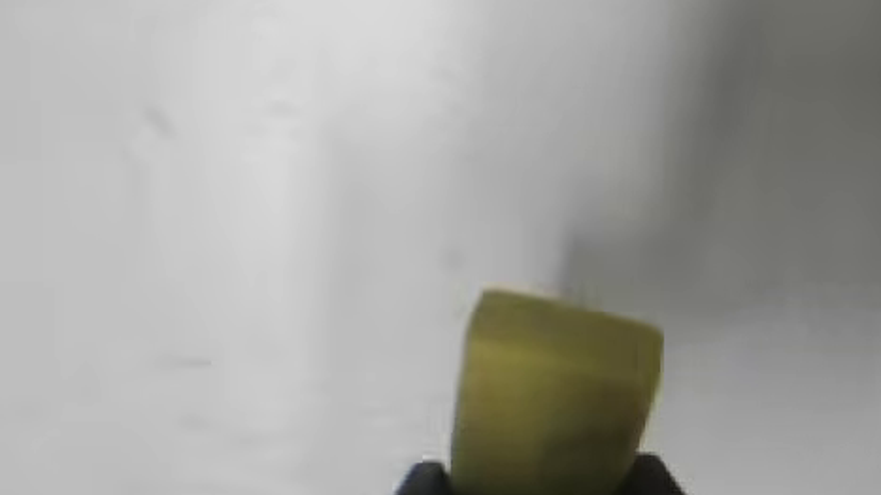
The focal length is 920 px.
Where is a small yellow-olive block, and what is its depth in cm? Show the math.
Location: (555, 429)
Edge pixels: (455, 420), (634, 457)
Size in pixels = sqrt((634 - 455)**2 + (457 - 420)**2) = 183 px
Actual size ~ 2.1 cm
Depth = focal length * actual size / size in pixels = 920 * 2.1 / 183 = 10.6 cm
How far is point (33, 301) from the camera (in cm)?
16.7
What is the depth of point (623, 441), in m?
0.107
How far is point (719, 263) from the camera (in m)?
0.163
